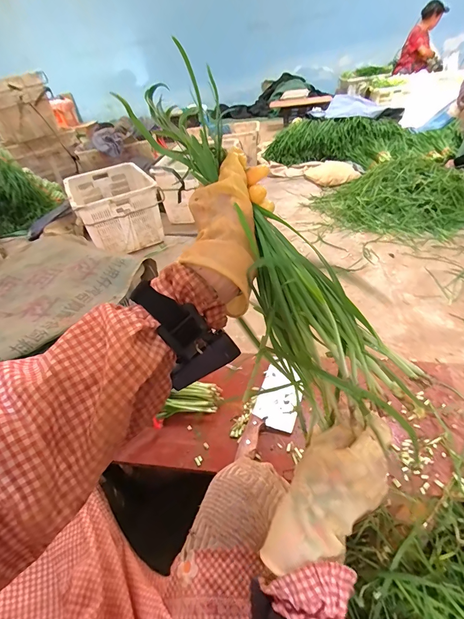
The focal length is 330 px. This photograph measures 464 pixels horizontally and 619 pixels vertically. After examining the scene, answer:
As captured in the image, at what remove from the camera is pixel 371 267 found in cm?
167.0

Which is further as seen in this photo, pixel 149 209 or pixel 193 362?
pixel 149 209

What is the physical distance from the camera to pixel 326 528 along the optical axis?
11.13 inches

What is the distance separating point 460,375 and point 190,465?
22.22 inches

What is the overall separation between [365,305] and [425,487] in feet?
3.44

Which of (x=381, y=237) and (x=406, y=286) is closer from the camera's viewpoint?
(x=406, y=286)

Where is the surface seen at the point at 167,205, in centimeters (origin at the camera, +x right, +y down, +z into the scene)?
(-42.4, -68.2, 213.8)

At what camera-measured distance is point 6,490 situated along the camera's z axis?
0.20 metres

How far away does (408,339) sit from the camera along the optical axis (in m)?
1.22

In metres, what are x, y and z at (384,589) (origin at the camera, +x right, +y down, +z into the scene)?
(0.270, 0.493, 0.575)

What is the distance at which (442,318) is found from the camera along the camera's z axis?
1313mm

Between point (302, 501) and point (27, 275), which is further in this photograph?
point (27, 275)

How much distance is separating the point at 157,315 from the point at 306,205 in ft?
7.22

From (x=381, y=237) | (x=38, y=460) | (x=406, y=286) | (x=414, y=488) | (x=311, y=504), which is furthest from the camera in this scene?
(x=381, y=237)

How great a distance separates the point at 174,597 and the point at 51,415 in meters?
0.32

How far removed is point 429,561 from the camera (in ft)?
1.87

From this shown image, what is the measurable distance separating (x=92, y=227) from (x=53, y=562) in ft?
5.91

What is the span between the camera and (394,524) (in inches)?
26.87

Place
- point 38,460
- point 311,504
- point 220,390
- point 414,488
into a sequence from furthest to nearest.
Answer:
1. point 220,390
2. point 414,488
3. point 311,504
4. point 38,460

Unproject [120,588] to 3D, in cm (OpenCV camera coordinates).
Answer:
(-13.9, 34.8, 40.7)

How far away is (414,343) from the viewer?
3.937 ft

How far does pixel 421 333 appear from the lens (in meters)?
1.26

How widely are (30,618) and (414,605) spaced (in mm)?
579
